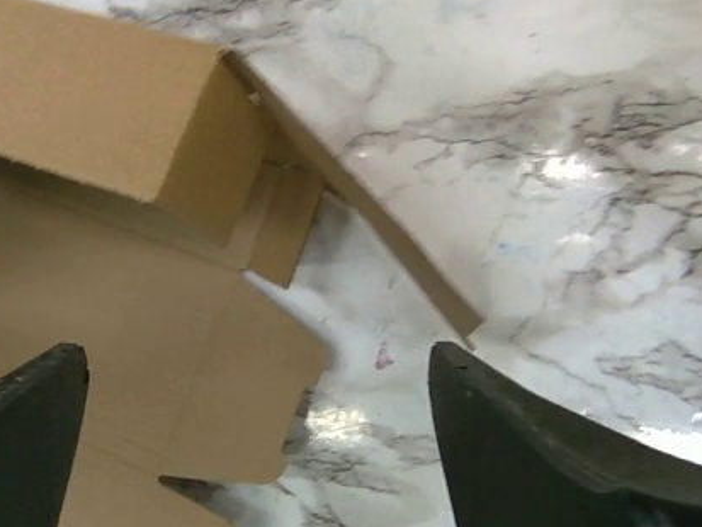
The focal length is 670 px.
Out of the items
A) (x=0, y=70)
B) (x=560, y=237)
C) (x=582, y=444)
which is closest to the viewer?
(x=582, y=444)

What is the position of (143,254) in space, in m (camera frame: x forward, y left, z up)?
(0.284, 0.090, 0.004)

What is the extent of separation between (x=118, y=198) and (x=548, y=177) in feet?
0.58

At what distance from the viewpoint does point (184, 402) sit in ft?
0.91

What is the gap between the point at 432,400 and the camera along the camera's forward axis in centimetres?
14.9

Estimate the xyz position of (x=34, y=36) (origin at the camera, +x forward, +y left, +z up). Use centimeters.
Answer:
(19.5, 9.6, 6.9)

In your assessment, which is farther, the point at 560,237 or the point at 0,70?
the point at 560,237

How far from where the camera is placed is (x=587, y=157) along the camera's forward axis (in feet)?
0.84

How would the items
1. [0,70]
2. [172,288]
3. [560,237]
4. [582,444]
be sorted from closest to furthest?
[582,444] → [0,70] → [560,237] → [172,288]

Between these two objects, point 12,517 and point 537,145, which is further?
point 537,145

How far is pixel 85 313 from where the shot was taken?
0.28 metres

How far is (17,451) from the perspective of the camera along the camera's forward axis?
106mm

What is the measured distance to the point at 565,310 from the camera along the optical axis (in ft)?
0.85

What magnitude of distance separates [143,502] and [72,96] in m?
0.17

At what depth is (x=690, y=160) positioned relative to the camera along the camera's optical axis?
0.823 ft

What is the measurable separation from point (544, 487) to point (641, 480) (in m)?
0.01

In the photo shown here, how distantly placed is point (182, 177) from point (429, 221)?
111mm

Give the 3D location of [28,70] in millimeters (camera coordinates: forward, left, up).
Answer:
(193, 98, 59)

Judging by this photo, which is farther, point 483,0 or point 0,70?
point 483,0

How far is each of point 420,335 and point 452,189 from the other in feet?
0.19

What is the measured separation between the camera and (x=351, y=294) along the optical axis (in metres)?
0.27

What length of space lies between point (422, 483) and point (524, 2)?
0.19 metres

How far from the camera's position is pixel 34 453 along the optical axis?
0.11 metres
